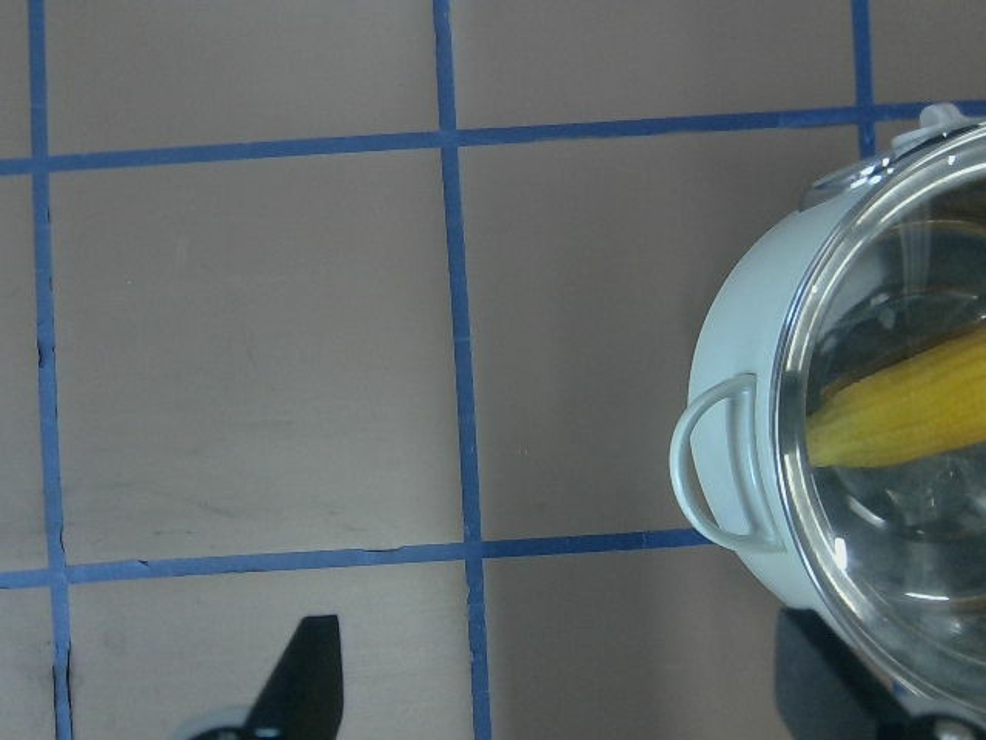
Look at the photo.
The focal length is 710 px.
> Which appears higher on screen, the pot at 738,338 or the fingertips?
the pot at 738,338
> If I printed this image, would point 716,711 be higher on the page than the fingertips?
no
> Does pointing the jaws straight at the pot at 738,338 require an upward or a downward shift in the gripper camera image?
up
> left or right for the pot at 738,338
right
